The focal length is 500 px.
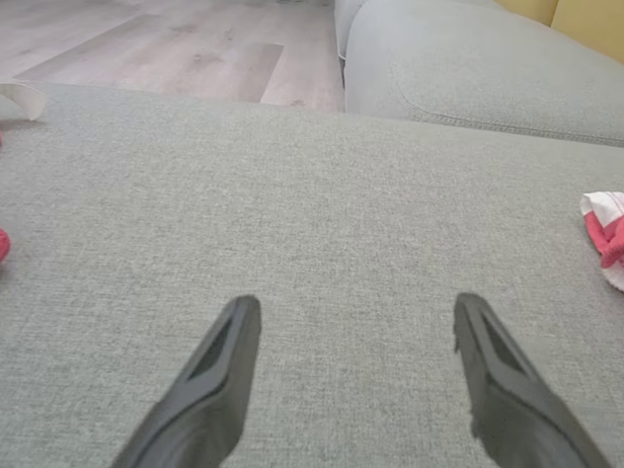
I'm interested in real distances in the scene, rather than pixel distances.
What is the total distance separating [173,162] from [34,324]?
14.2cm

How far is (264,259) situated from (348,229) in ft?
0.167

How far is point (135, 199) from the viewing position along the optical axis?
0.879 ft

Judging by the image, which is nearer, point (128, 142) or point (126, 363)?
point (126, 363)

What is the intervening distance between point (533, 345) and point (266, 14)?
308.4 cm

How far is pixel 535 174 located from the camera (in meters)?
0.339

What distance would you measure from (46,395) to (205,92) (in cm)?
156.0

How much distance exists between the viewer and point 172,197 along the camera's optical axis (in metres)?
0.272

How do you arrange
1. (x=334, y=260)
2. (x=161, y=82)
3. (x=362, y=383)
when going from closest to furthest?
(x=362, y=383)
(x=334, y=260)
(x=161, y=82)

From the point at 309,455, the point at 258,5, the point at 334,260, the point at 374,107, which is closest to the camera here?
the point at 309,455

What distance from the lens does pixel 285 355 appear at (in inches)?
7.37

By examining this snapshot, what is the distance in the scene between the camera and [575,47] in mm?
1016

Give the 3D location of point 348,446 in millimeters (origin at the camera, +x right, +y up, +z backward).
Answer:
(12, -71, -159)

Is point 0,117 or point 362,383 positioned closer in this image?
point 362,383

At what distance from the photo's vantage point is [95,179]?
0.934 feet

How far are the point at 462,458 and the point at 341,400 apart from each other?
0.149ft

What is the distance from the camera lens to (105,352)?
7.22 inches

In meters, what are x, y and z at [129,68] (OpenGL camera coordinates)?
(-0.611, 0.556, -1.758)

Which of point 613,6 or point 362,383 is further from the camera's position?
point 613,6

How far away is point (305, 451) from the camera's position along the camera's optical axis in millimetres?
157

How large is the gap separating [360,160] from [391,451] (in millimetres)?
214

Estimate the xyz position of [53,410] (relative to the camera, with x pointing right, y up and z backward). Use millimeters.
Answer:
(-85, -58, -164)

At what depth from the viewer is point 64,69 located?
1.688 metres
